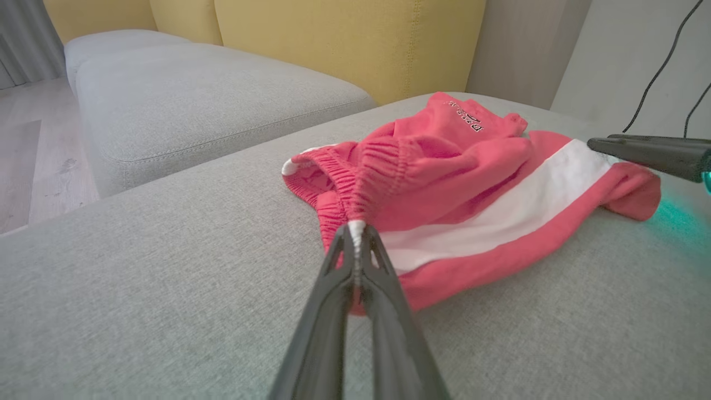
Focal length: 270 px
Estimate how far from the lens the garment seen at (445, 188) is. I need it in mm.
153
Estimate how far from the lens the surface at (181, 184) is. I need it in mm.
253
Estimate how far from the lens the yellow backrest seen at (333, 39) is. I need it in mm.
733
